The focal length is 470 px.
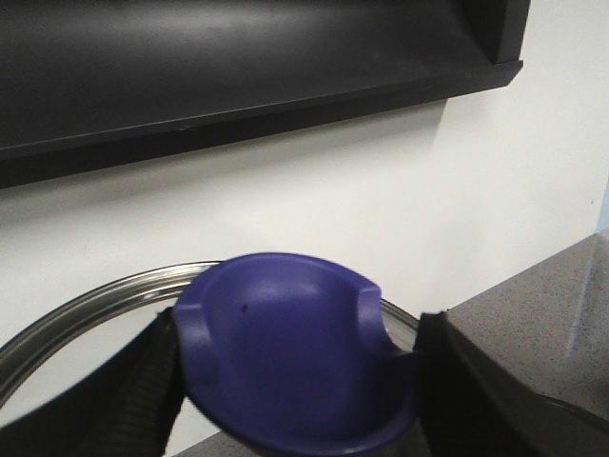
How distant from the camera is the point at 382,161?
1.525ft

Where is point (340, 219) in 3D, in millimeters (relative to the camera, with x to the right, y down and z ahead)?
(34, 10, 458)

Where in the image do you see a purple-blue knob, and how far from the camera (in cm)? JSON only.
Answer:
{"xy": [284, 352], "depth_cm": 11.7}

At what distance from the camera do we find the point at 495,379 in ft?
0.268

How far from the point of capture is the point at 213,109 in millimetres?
287

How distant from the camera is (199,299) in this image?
110 mm

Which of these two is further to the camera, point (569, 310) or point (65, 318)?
point (569, 310)

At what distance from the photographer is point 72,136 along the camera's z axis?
0.809 feet

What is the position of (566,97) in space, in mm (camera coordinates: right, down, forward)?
(337, -144, 611)

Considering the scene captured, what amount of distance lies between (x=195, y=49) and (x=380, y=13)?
156 mm

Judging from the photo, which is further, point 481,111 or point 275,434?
point 481,111

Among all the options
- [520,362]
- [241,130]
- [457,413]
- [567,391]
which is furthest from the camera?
[520,362]

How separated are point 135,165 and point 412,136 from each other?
0.275 metres

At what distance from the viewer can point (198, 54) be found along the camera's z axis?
0.289m

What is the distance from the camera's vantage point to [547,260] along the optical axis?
0.724 m

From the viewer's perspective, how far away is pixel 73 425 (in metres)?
0.065

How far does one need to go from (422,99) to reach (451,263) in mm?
278

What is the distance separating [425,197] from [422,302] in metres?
0.146
